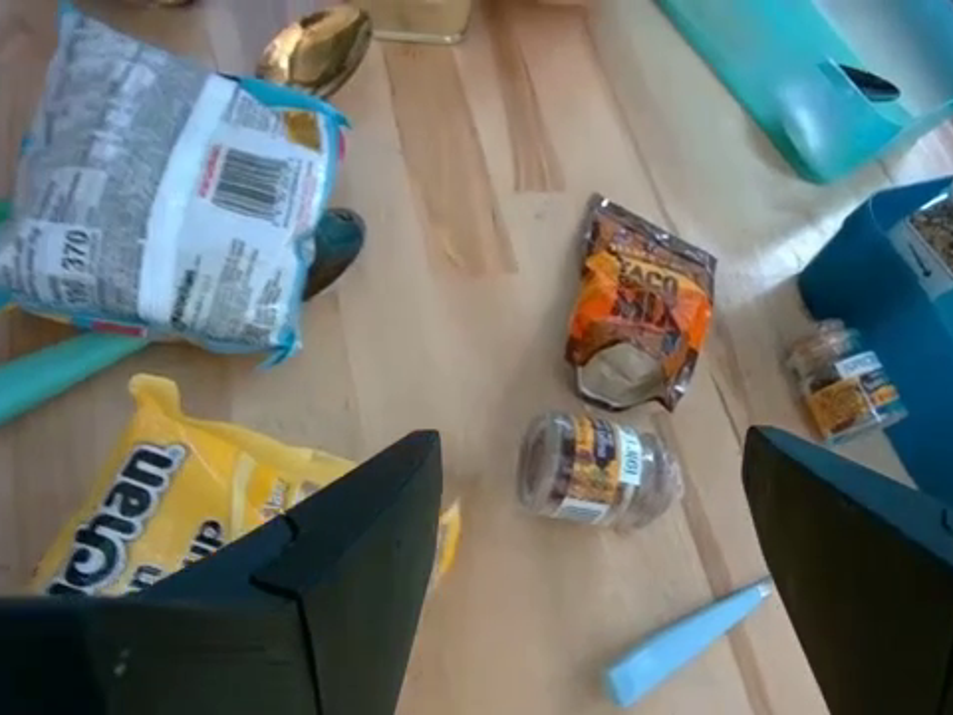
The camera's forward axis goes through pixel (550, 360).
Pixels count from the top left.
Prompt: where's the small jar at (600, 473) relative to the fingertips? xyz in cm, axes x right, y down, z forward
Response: (0.9, 2.7, 13.2)

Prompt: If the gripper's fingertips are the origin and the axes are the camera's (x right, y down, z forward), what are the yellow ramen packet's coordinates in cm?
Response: (-11.3, 1.9, 8.1)

